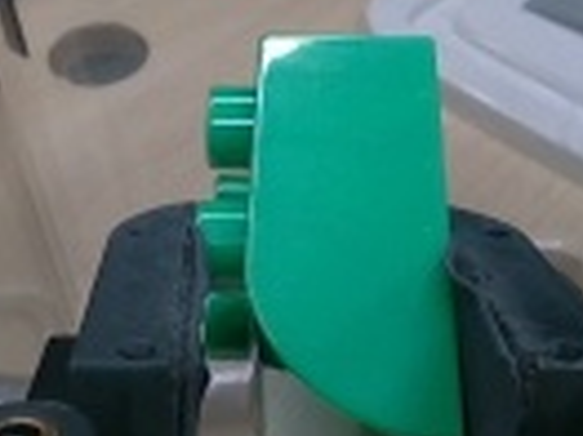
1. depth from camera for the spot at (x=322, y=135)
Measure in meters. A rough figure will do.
0.13
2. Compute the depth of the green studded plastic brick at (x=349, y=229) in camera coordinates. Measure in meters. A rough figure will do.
0.11
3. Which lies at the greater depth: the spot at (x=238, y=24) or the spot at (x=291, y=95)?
spot at (x=238, y=24)
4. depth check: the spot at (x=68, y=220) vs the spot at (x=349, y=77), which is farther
spot at (x=68, y=220)
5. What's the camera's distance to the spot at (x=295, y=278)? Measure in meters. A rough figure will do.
0.10
